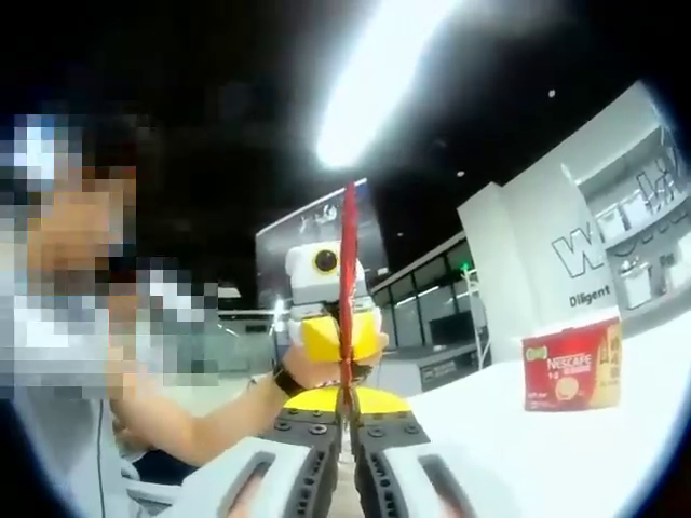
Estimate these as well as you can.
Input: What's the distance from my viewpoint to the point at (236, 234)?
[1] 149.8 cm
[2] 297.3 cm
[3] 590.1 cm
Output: [2]
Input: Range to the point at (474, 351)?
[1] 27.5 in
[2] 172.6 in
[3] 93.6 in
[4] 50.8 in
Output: [3]
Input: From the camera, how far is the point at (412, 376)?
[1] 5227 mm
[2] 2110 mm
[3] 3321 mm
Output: [2]
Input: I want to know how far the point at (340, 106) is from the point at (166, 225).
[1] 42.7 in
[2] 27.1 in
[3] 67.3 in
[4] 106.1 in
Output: [4]
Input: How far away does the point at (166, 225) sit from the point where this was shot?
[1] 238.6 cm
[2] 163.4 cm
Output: [1]
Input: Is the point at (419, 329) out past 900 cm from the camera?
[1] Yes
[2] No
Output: [2]
